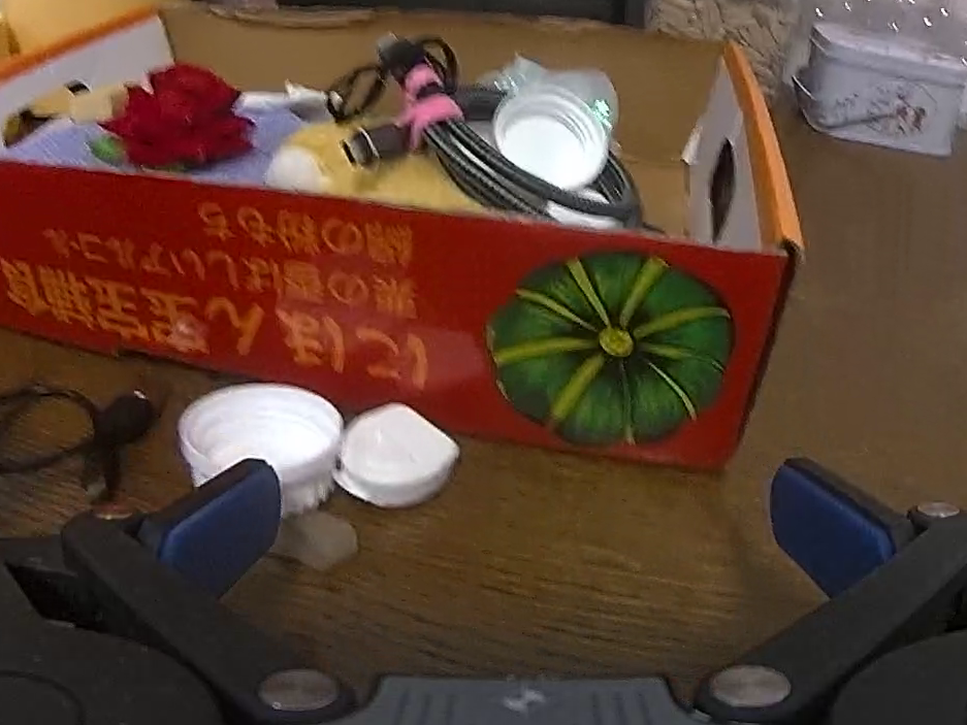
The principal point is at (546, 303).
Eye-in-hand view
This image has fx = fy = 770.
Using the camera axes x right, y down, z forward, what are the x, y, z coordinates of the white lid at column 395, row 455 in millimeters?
(-33, 45, 188)
